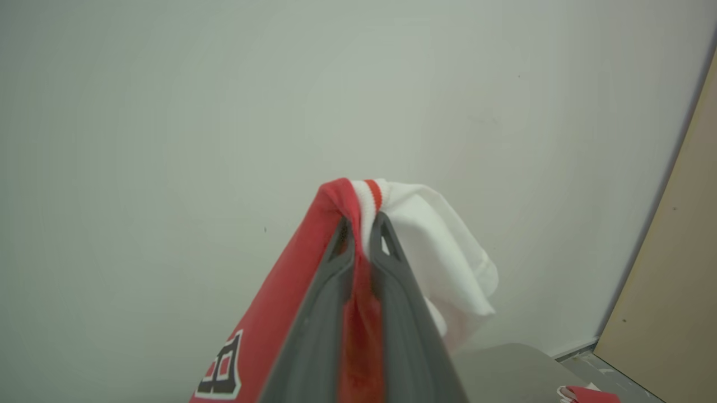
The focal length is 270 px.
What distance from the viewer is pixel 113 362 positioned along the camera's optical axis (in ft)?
1.309

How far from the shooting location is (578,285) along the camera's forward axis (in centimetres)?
93.2

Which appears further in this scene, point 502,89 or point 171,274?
point 502,89

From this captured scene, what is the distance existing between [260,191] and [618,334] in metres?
1.545

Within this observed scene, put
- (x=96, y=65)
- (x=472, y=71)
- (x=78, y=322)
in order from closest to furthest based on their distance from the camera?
(x=96, y=65)
(x=78, y=322)
(x=472, y=71)

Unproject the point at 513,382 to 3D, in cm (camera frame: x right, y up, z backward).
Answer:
(32.6, -35.5, -55.1)

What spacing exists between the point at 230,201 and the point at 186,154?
0.088 m

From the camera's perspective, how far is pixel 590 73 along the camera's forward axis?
0.674 meters

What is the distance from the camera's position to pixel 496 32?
0.535m

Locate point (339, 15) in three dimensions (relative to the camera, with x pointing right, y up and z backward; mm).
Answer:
(-31, 311, -414)

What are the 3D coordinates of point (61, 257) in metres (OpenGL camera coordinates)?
(-0.403, -0.059, -0.343)

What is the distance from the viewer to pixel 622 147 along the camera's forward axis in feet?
2.718

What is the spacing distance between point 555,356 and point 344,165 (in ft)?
3.768

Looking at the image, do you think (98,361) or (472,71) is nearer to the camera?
(98,361)

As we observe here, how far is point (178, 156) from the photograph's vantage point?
376mm

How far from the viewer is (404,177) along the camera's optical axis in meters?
0.537

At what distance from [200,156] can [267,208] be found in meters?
0.123

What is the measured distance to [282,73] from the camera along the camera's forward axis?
405 mm

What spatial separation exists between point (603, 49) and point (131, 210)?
1.089 metres

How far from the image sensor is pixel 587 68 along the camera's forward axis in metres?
0.666

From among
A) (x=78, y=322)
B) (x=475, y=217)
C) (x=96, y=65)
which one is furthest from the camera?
(x=475, y=217)

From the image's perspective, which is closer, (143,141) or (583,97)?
(143,141)

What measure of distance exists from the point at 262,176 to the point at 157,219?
16.1 centimetres
